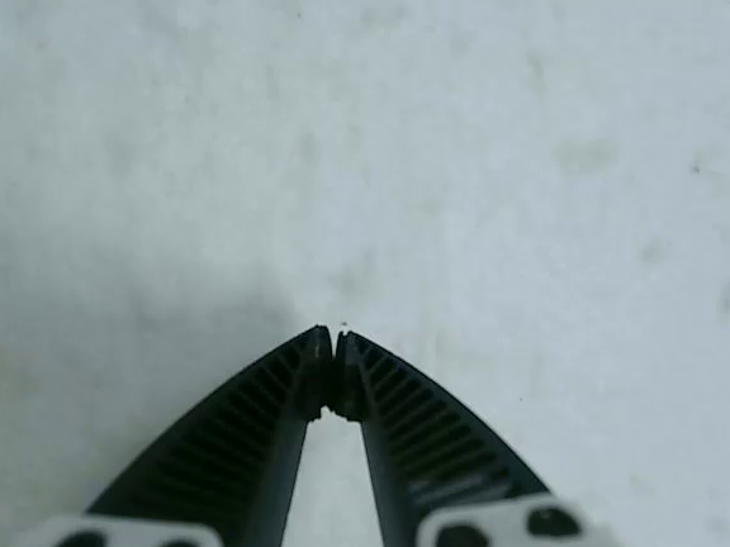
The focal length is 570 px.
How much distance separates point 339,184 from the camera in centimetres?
16.8

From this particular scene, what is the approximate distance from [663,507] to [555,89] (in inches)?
5.91

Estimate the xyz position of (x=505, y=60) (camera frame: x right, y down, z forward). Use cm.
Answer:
(4.5, -6.8, 18.4)

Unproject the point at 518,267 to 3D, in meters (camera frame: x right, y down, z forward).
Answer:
(0.050, -0.002, 0.184)

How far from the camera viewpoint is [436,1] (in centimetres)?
17.8

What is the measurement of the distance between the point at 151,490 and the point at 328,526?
95mm

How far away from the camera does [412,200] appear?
0.572ft

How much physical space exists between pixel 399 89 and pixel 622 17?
0.087 metres

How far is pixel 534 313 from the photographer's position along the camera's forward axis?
0.606 feet

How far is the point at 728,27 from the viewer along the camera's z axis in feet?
0.675

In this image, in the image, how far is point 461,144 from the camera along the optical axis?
7.06 inches

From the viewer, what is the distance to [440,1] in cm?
17.8

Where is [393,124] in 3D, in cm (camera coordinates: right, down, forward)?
(0.9, -4.5, 17.3)

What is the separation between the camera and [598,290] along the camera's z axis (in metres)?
0.193

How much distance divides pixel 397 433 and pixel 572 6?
162 mm

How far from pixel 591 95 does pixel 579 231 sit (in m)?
0.046

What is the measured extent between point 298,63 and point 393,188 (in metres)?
0.045

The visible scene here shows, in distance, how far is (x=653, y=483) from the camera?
0.648 ft
